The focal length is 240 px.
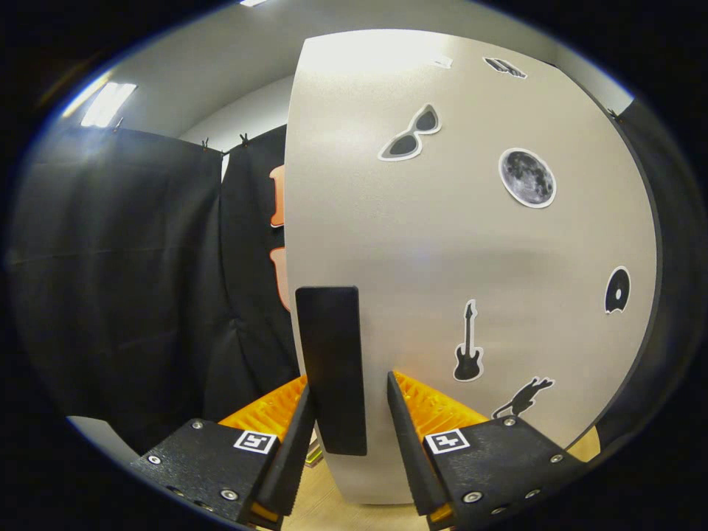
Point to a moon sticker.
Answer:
[527, 178]

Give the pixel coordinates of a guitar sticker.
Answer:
(467,346)

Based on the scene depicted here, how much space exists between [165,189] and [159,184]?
41mm

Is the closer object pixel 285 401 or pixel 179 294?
pixel 285 401

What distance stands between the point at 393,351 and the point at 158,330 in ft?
3.06

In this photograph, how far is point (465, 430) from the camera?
0.06 m

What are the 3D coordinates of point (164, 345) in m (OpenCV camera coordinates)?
(-0.716, 0.336, 0.656)

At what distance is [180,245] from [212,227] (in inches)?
7.45

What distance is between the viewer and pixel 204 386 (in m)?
0.75

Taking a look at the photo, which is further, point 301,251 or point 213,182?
point 213,182

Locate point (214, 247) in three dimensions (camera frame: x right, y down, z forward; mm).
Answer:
(-613, -97, 936)

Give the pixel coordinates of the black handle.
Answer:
(332, 369)

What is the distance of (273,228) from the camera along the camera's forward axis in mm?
872

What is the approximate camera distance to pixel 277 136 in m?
0.88

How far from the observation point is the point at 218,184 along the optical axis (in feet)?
3.25

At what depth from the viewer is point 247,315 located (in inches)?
36.29

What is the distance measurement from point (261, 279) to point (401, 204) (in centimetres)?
86.6

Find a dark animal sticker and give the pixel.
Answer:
(525,397)

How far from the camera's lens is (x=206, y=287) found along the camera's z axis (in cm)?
88.2

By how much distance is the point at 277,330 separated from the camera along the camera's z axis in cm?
89.5

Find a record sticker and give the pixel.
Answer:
(617, 290)

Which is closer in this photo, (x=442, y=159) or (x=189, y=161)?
(x=442, y=159)
